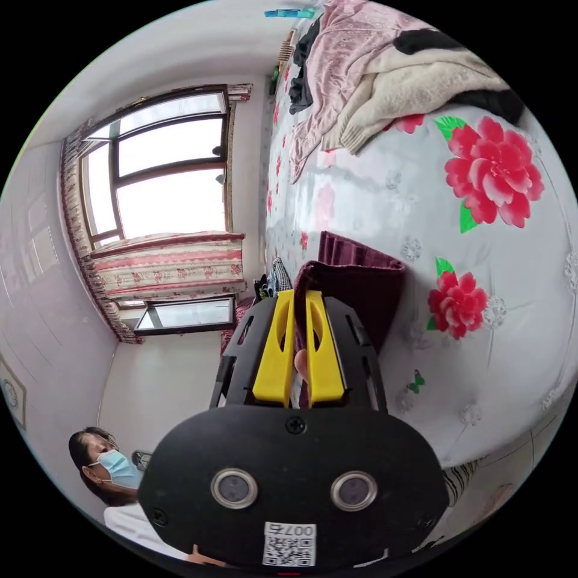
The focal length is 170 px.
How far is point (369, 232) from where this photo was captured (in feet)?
0.815

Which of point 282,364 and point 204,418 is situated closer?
point 204,418

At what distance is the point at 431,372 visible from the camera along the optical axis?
0.151m

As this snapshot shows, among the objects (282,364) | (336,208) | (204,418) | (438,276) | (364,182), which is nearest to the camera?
(204,418)

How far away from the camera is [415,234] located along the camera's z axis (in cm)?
16.6

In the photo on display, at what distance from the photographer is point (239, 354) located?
0.075m

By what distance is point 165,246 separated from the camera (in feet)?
4.299

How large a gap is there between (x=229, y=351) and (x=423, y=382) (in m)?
0.231

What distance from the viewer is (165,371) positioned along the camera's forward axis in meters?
1.593

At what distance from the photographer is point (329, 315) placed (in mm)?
94

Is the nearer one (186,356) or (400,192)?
(400,192)

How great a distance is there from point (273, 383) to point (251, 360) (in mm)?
15

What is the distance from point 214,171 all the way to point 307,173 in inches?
56.43

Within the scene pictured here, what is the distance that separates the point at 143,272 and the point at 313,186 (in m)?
1.753

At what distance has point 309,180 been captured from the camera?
455 mm

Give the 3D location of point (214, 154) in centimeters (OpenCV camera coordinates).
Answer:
(-72.5, -135.2, 118.6)

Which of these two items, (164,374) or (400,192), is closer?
(400,192)

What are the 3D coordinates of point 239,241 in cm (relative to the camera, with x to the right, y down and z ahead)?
(-48.2, -52.4, 154.4)

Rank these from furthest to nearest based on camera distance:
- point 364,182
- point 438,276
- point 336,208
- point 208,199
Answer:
point 208,199 → point 336,208 → point 364,182 → point 438,276

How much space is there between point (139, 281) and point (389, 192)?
202.3 cm

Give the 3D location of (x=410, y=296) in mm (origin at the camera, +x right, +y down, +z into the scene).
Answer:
(154, 0, 184)

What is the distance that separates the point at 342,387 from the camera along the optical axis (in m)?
0.061

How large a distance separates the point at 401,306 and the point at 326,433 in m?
0.213
